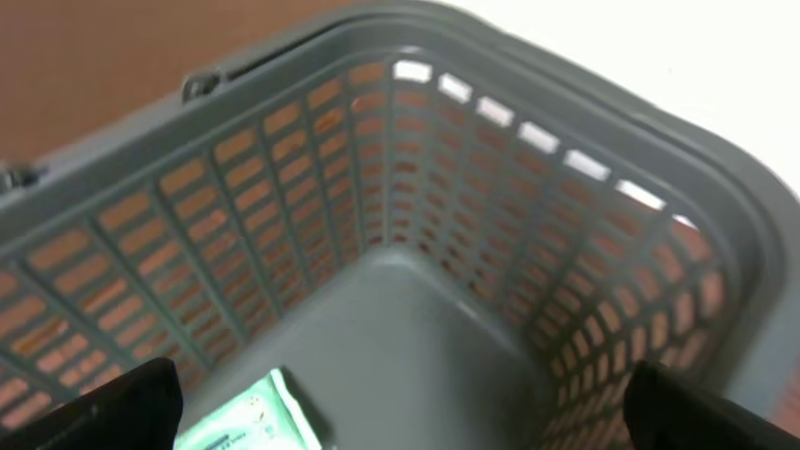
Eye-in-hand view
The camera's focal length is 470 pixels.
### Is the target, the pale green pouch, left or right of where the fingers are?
Left

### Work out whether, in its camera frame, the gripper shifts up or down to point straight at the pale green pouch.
Down

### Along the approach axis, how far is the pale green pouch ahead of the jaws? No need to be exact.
About 17 cm

